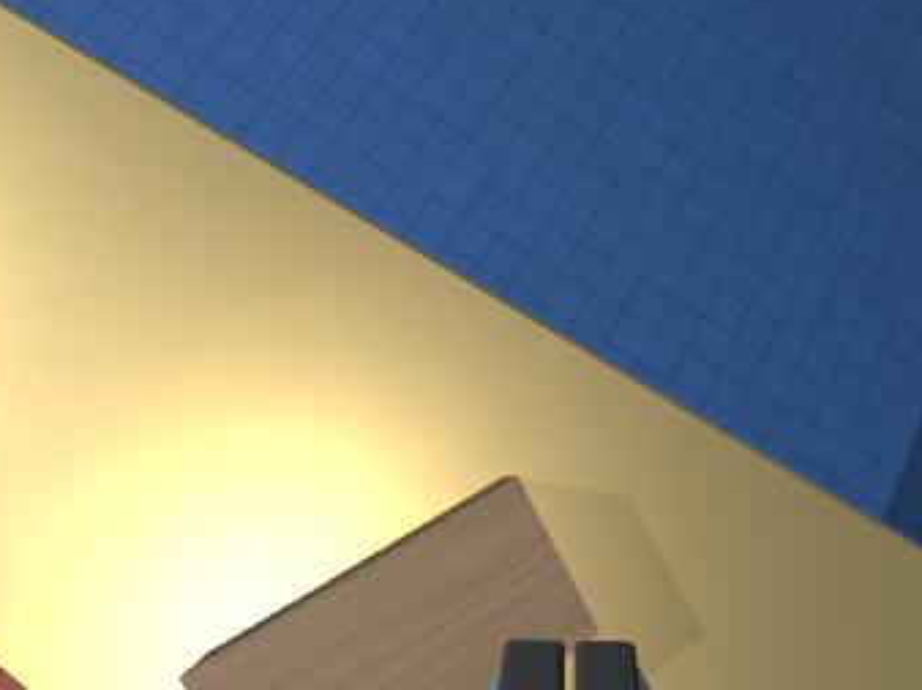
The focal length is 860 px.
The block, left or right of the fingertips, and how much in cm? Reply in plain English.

Approximately 4 centimeters left.

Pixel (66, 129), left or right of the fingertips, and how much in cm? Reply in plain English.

Approximately 13 centimeters left.

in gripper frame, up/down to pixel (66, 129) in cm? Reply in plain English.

Go 7 centimeters up.

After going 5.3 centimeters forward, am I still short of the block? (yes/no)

yes

